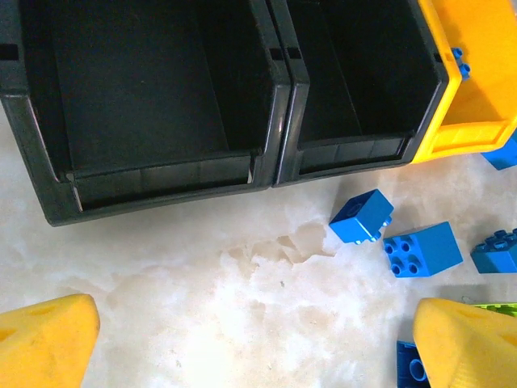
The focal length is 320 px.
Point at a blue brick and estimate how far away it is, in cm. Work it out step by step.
Pixel: (422, 252)
Edge pixels: (390, 262), (456, 243)
Size in pixels = sqrt((456 - 390)^2 + (262 - 243)^2) = 69 px
Real size: about 4.9 cm
Distance from the camera = focal length * real size / size in pixels = 320 * 4.9 / 69 = 22.7 cm
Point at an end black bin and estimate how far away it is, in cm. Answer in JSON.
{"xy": [368, 74], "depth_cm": 25.1}
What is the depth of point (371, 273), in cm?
24.0
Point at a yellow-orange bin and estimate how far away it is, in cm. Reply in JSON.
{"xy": [485, 101], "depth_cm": 28.7}
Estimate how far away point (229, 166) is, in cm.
17.6
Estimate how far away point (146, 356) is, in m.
0.17
